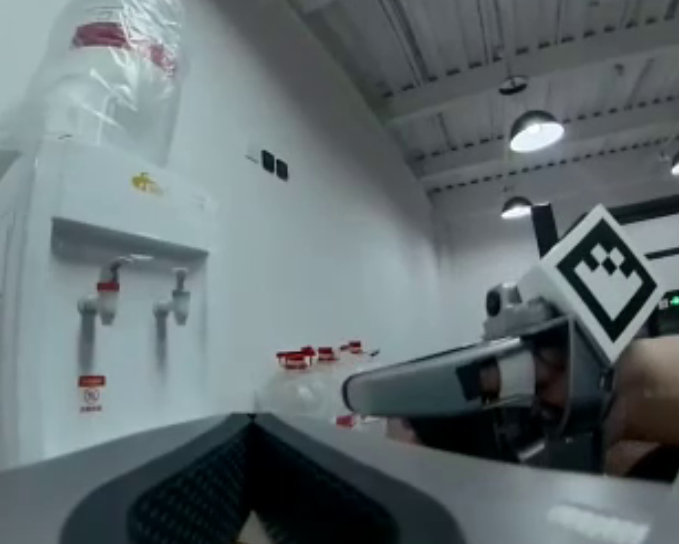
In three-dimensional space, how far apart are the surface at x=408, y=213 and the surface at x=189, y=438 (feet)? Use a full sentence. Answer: The surface at x=408, y=213 and the surface at x=189, y=438 are 13.2ft apart.
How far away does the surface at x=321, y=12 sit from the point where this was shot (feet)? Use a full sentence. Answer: Looking through the camera, the surface at x=321, y=12 is about 7.0ft away.
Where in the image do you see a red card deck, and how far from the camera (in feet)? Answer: No red card deck in view, so I can't say.
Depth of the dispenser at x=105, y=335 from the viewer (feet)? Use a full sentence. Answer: The dispenser at x=105, y=335 sits 1.1ft from the camera.
